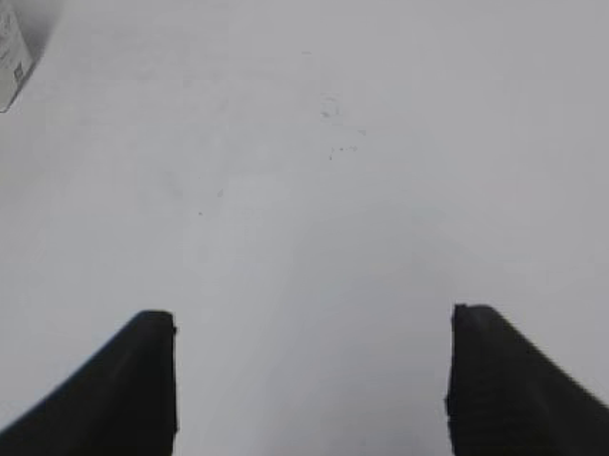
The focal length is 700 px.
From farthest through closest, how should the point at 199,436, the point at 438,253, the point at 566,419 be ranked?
the point at 438,253, the point at 199,436, the point at 566,419

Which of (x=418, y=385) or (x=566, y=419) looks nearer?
(x=566, y=419)

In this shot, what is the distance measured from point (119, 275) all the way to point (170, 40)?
0.20 m

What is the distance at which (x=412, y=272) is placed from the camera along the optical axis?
411 millimetres

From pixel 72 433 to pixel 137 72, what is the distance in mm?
447

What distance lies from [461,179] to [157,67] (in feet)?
0.75

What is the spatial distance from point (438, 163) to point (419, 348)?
0.14m

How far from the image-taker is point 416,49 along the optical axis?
1.731 ft

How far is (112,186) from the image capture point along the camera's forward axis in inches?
17.27

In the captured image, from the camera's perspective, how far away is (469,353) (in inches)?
4.22

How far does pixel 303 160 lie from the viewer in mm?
458

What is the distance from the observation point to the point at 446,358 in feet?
1.25

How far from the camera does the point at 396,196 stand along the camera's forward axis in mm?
443

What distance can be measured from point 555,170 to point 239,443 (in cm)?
26.9

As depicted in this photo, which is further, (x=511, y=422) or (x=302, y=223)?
(x=302, y=223)

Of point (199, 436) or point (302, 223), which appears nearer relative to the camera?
point (199, 436)

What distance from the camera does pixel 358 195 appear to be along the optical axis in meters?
0.44

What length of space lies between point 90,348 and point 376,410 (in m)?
0.15

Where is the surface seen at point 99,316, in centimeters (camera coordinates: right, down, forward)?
(-11.1, 4.8, 38.7)

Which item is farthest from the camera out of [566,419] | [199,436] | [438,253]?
[438,253]

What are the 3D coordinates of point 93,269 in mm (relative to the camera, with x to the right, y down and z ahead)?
(-120, 23, 404)

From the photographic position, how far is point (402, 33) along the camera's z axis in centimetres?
53.7

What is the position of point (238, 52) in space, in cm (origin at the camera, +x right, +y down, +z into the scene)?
(-4.9, -13.0, 51.7)
